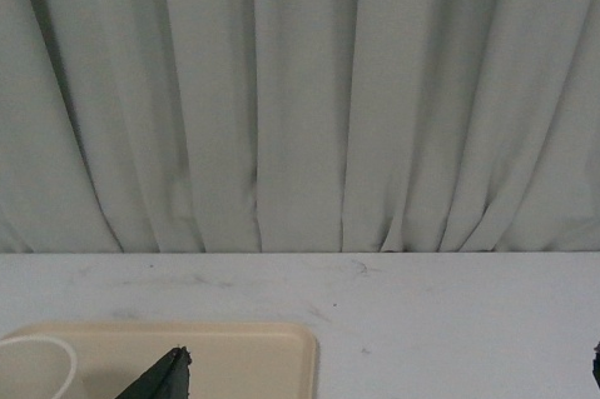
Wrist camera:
Prompt: does the mug at (21, 385) fall within 20 centimetres of gripper tips
Response: No

